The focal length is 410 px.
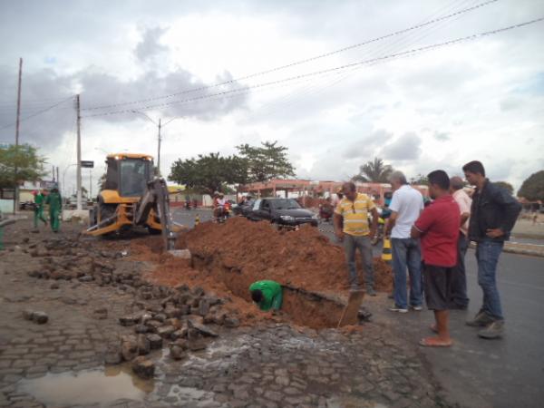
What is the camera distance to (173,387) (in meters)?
3.60

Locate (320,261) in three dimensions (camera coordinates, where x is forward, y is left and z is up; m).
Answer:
(8.00, -0.95, -1.13)

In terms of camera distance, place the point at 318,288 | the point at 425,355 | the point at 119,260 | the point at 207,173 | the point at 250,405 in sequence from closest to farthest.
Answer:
1. the point at 250,405
2. the point at 425,355
3. the point at 318,288
4. the point at 119,260
5. the point at 207,173

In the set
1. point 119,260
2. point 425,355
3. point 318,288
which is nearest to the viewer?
point 425,355

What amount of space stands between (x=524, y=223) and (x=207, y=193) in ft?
128

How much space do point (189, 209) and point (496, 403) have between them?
47130 millimetres

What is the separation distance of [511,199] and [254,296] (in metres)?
4.10

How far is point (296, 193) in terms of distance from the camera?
38.3 m

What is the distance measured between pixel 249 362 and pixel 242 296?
4.56m

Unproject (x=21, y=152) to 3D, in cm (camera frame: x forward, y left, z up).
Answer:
(3266, 2001, 409)

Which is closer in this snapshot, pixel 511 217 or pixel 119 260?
pixel 511 217

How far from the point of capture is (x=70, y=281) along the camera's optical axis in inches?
310

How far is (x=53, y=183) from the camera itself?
2088 inches

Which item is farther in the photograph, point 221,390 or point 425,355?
point 425,355

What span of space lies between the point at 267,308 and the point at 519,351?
3806 mm

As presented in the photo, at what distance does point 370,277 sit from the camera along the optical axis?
6867 millimetres

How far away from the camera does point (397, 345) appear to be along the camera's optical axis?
4.55 meters

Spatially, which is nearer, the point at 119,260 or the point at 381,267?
the point at 381,267

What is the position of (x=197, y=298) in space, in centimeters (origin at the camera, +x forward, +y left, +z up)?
(620, 113, -143)

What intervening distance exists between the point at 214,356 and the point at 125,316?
1.65 m

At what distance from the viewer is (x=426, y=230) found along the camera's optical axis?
182 inches

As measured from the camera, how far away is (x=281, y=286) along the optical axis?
7332 mm

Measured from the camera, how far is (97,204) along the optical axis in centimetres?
1496
